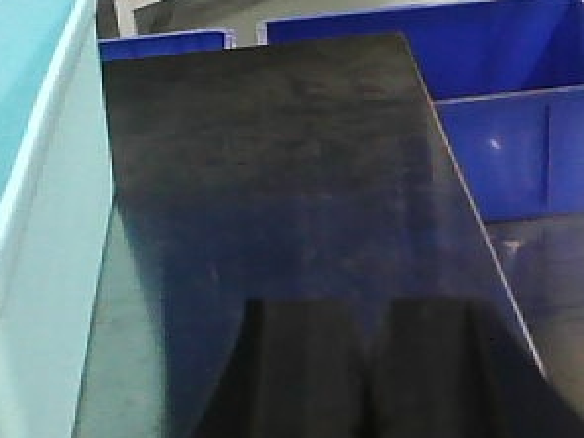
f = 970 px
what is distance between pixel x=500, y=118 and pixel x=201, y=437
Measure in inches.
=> 40.2 in
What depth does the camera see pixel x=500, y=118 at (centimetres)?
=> 107.8 cm
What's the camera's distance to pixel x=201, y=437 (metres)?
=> 0.094 m
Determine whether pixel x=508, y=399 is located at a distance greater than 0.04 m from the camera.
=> Yes
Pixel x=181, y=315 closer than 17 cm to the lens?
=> No
